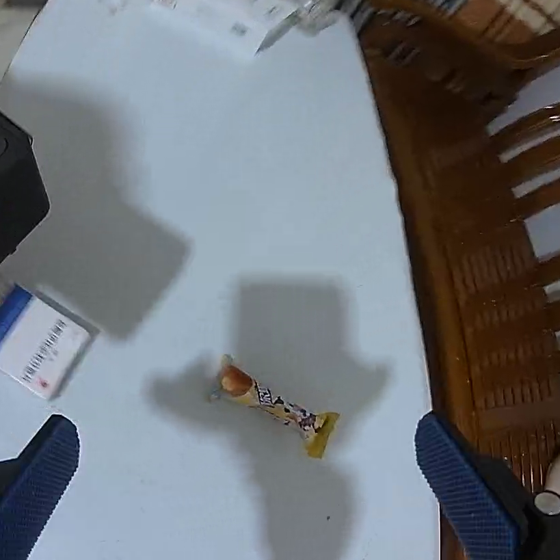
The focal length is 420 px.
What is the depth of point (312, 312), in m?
0.377
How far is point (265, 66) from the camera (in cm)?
48.2
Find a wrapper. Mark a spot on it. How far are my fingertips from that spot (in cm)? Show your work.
Where the fingertips would meet: pixel (254, 417), depth ≈ 12.9 cm
Wrapper: pixel (273, 405), depth ≈ 30.7 cm
Ahead = object depth − fingertip depth = 30.7 − 12.9 = 17.8 cm
Right of the fingertips ≈ 1.6 cm
Down from the fingertips ≈ 4.1 cm
Straight-line distance = √(ahead² + right² + down²) = √(17.8² + 1.6² + 4.1²) = 18.3 cm
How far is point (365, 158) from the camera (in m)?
0.482
